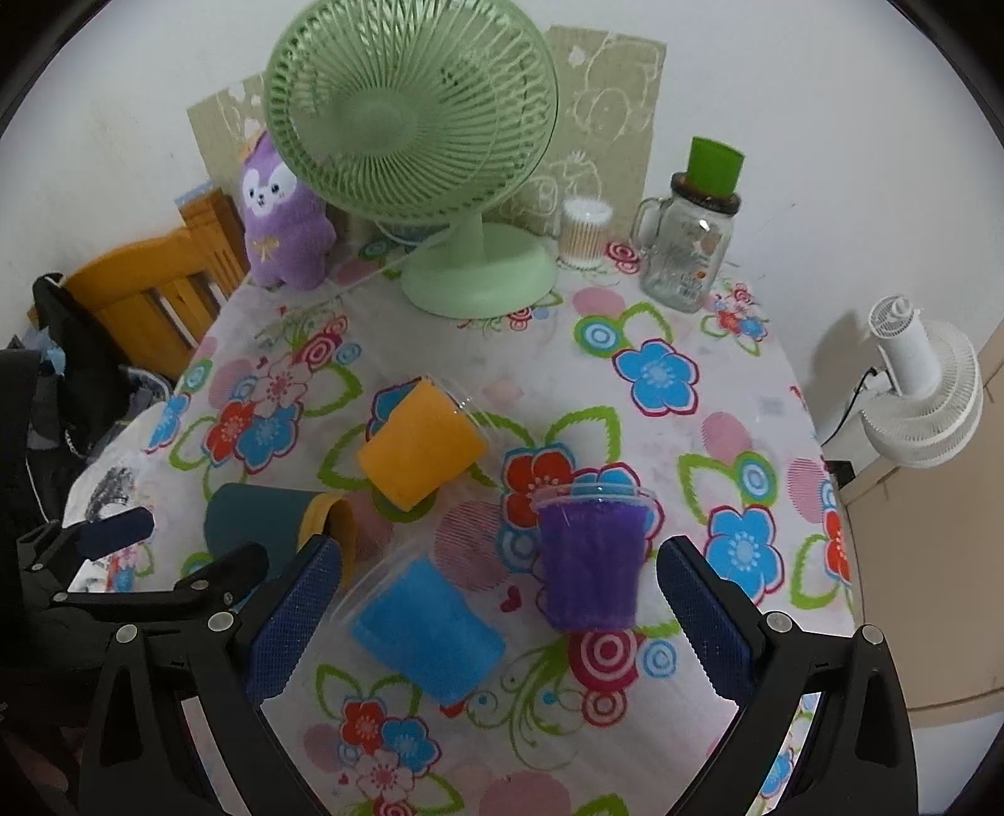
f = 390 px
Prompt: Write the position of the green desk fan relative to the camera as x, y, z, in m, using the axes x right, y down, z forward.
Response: (-0.039, -0.176, 0.204)

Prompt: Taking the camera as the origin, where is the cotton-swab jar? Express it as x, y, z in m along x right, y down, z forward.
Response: (0.092, -0.216, 0.379)

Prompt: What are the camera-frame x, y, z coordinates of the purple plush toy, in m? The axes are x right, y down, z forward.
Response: (-0.250, -0.240, 0.347)

